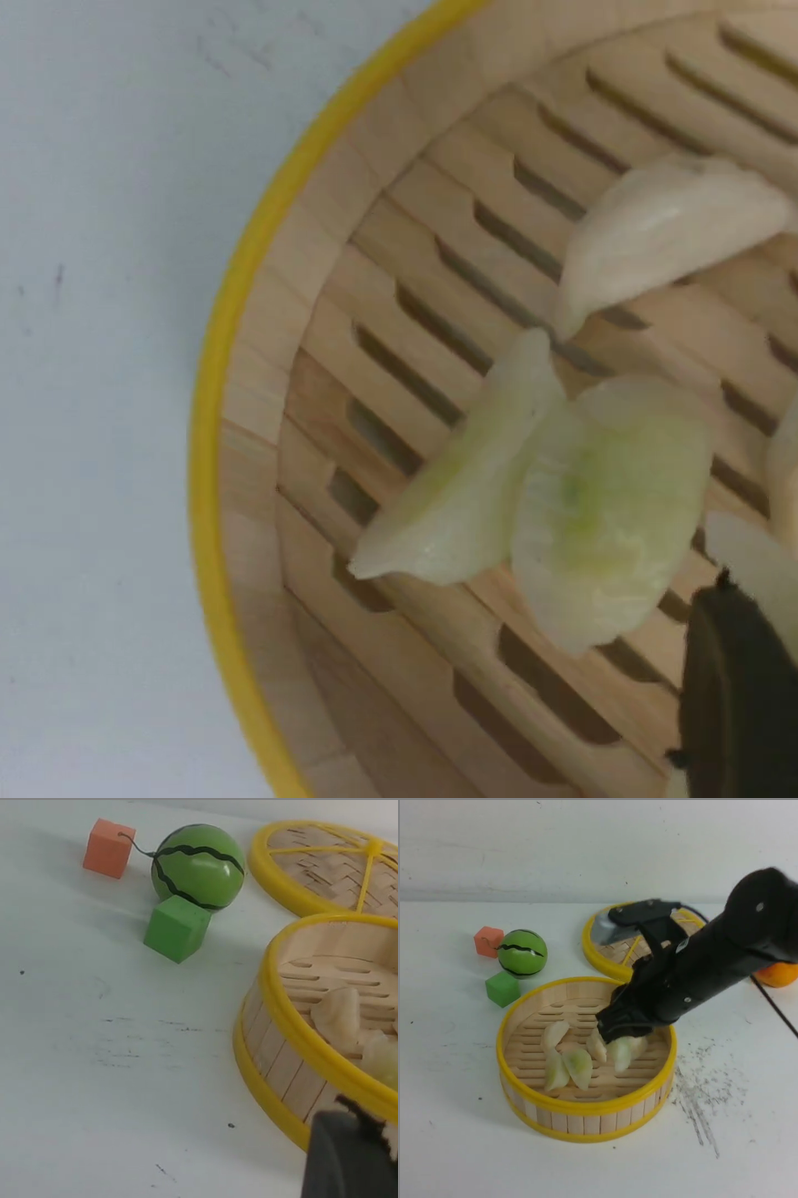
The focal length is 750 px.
Which is nearer to the camera, would you say: the surface at <299, 1049> or the surface at <165, 889>? The surface at <299, 1049>
Q: distance between the steamer at <277, 999> and the surface at <299, 1049>? ~1.4 inches
which of the surface at <103, 1105> and the surface at <354, 841> does the camera see from farther away The surface at <354, 841>
Which one is farther, camera-wise: the surface at <251, 1032> or the surface at <180, 1165>? The surface at <251, 1032>
